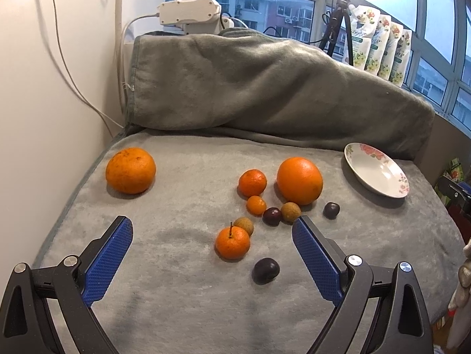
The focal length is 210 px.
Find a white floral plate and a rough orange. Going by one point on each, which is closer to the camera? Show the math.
White floral plate: at (372, 167), depth: about 36.0 cm
Rough orange: at (252, 181), depth: about 27.5 cm
Depths: 27.5 < 36.0
Closer: rough orange
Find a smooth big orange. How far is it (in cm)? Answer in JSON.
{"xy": [300, 183], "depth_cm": 25.9}
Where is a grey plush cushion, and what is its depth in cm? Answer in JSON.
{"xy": [175, 302], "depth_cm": 16.1}
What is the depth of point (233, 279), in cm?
18.7
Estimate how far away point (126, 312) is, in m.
0.143
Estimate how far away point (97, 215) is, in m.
0.234
